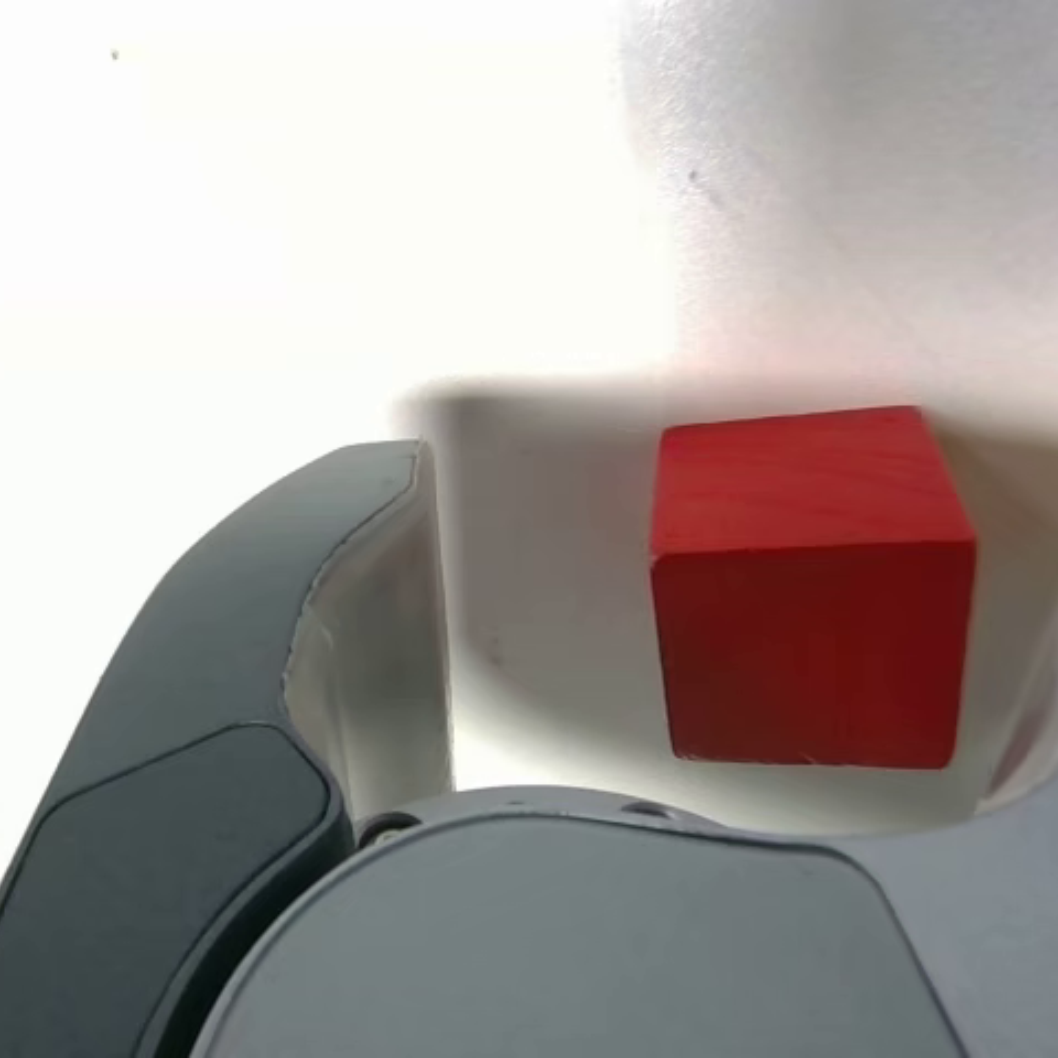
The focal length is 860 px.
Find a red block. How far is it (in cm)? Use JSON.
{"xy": [812, 534], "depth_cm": 11.3}
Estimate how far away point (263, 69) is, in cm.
13.5
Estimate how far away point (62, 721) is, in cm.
24.5
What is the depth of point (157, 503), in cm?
19.0
